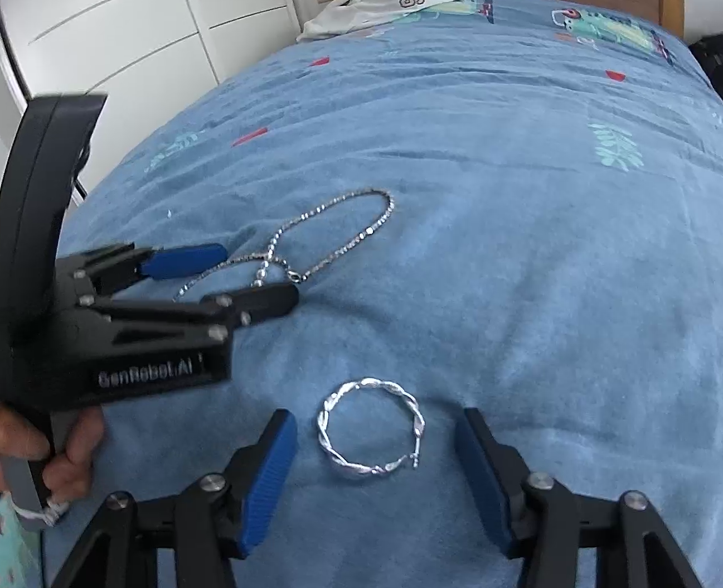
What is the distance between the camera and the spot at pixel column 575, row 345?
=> 11.4cm.
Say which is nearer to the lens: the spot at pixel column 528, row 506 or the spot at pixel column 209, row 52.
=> The spot at pixel column 528, row 506.
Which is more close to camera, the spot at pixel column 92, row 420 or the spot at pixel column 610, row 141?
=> The spot at pixel column 92, row 420.
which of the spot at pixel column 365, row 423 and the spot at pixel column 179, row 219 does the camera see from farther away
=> The spot at pixel column 179, row 219.
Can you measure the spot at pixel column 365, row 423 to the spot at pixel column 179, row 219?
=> 22.8cm.
